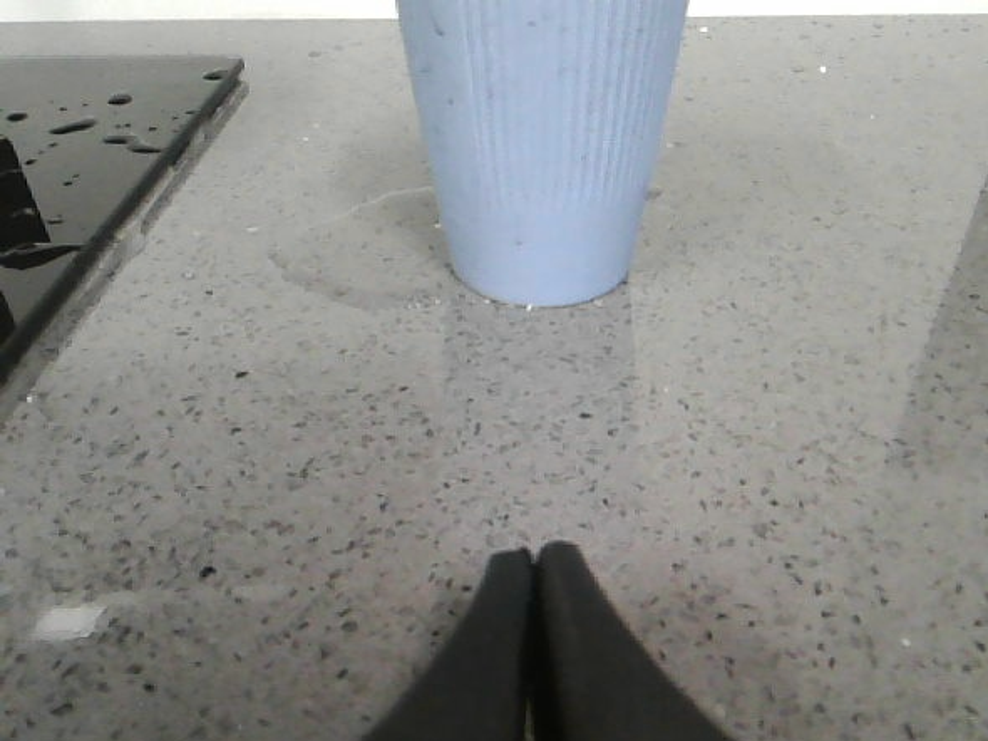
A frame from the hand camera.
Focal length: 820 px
Along where the gripper points, the separation between its tips and the light blue ribbed cup is 10.5 centimeters.
